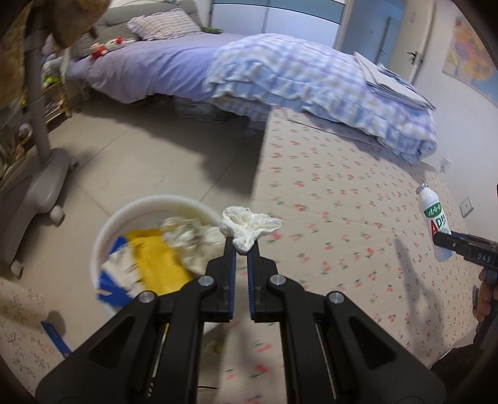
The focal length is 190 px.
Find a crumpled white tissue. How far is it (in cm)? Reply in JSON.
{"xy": [249, 225], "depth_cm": 12.6}
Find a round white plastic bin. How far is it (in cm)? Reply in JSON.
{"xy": [102, 230], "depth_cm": 19.1}
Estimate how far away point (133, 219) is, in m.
0.237
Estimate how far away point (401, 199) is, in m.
0.313
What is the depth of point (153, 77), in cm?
61.8
